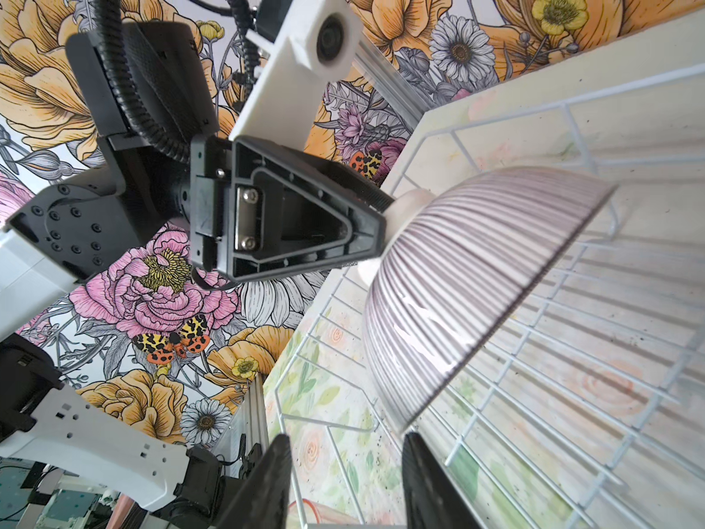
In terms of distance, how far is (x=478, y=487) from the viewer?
0.753 feet

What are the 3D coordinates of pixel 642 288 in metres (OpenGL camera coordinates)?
(0.205, -0.016, -0.214)

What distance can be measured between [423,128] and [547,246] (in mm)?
640

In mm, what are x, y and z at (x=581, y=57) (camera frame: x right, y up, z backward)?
(275, 231, -376)

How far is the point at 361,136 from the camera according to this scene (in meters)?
0.714

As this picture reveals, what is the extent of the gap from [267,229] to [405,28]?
58.2cm

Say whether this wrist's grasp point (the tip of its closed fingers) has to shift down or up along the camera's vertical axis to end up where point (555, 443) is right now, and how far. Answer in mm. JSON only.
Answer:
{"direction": "down", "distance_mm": 63}

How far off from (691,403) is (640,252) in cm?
10.1

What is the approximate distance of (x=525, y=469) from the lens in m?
0.212

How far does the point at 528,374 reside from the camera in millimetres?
243

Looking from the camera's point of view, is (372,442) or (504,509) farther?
(372,442)

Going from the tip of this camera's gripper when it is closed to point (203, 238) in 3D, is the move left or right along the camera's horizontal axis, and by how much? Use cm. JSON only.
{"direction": "left", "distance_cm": 7.2}

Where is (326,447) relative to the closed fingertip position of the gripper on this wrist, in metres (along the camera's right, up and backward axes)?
(-0.033, -0.183, -0.307)

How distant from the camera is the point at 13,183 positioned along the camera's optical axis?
1.688 feet

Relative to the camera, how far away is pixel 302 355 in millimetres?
572

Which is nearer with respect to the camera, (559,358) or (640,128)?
(559,358)

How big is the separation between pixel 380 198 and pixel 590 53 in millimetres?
379

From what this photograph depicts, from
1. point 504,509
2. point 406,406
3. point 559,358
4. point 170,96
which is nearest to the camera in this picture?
point 406,406

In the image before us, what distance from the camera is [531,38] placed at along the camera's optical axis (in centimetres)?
43.6

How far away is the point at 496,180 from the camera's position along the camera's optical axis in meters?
0.089

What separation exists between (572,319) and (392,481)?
22.0cm

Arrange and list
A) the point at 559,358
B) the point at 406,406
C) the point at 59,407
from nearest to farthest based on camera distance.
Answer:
the point at 406,406 → the point at 559,358 → the point at 59,407

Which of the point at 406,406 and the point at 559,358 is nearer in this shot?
the point at 406,406

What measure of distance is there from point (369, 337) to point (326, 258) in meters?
0.045

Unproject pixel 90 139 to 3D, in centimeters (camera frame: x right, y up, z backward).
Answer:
(-47.7, 21.2, -53.9)

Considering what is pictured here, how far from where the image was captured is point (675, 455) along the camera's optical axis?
0.161 metres

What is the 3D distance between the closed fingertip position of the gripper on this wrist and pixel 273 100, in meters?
0.161
